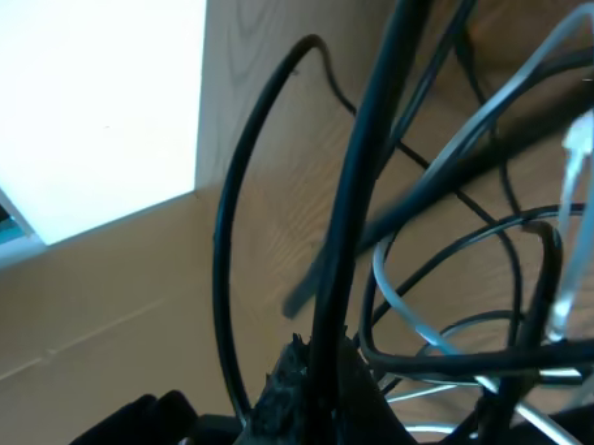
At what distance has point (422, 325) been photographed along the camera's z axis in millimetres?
400

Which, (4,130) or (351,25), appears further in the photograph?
(4,130)

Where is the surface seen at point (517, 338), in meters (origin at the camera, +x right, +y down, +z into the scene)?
(0.171, 0.090, 0.320)

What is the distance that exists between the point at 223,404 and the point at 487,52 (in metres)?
0.832

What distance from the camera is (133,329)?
0.903 metres

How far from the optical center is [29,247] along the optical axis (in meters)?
0.923

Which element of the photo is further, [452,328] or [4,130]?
[4,130]

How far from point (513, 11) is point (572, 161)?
9.2 centimetres

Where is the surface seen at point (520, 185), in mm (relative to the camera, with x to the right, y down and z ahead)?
(146, -24, 272)

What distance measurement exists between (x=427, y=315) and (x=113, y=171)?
66.4cm

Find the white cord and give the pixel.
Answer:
(573, 146)

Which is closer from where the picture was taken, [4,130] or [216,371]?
[4,130]

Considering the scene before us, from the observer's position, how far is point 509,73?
0.819 ft

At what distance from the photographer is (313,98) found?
44.4cm

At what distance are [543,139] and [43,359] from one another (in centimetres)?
93.9

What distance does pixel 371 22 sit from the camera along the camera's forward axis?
0.331 metres

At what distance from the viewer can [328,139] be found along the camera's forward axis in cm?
44.7

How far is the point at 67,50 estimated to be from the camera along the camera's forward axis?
1.795 ft
